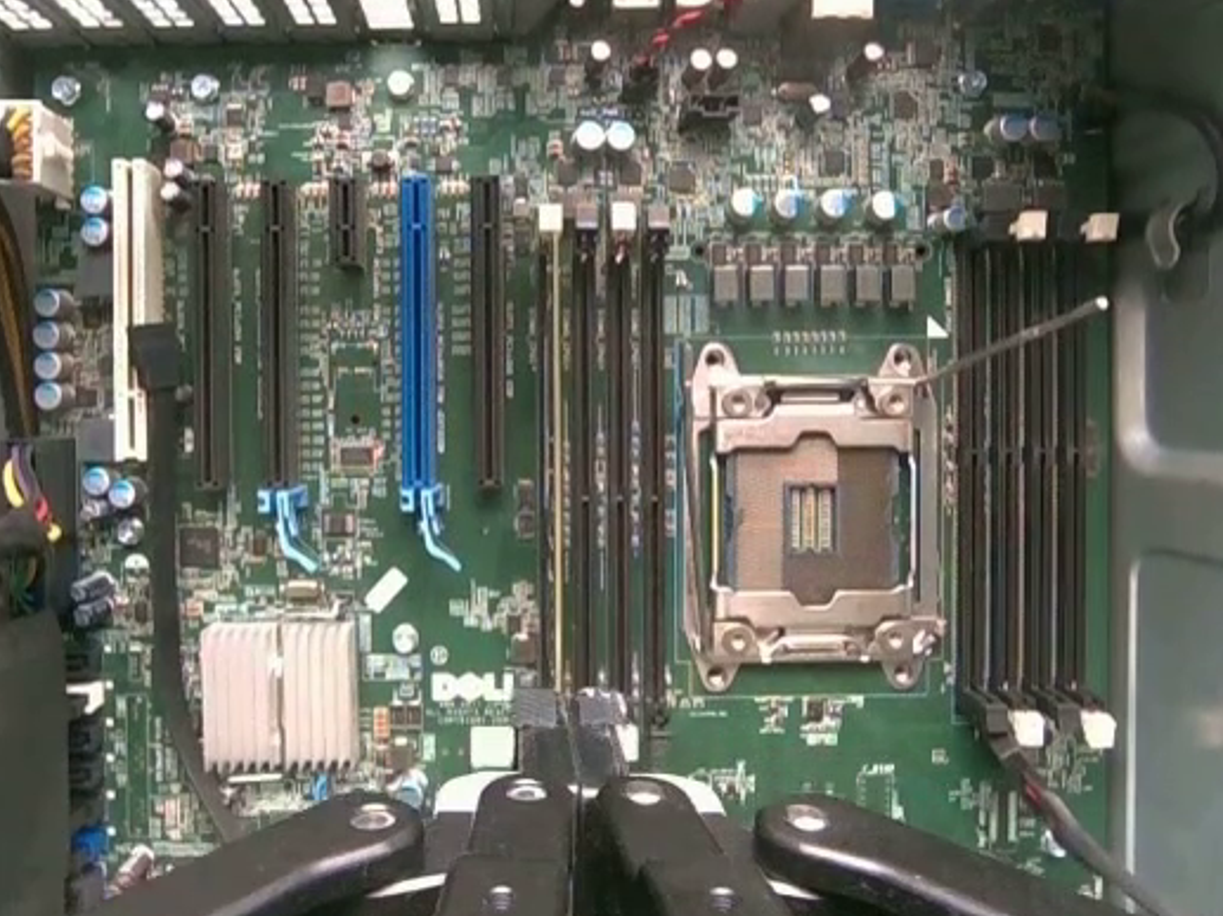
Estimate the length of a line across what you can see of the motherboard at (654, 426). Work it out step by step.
Real size: about 31.8 cm
Opposite edges: (48, 429), (1108, 424)
Size in pixels = sqrt((1108 - 48)^2 + (429 - 424)^2) = 1060 px
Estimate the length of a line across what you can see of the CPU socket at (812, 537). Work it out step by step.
Real size: about 8.4 cm
Opposite edges: (811, 378), (814, 662)
Size in pixels = sqrt((814 - 811)^2 + (662 - 378)^2) = 284 px
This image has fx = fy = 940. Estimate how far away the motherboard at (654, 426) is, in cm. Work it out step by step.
Distance from the camera = focal length * real size / size in pixels = 940 * 31.8 / 1060 = 28.2 cm
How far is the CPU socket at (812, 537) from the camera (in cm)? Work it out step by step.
Distance from the camera = focal length * real size / size in pixels = 940 * 8.4 / 284 = 27.8 cm
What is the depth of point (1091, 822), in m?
0.279
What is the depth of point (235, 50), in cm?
27.7
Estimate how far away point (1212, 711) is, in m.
0.241
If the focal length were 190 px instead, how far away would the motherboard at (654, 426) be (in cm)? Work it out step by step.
Distance from the camera = focal length * real size / size in pixels = 190 * 31.8 / 1060 = 5.7 cm
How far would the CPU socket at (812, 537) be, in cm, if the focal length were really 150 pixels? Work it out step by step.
Distance from the camera = focal length * real size / size in pixels = 150 * 8.4 / 284 = 4.4 cm
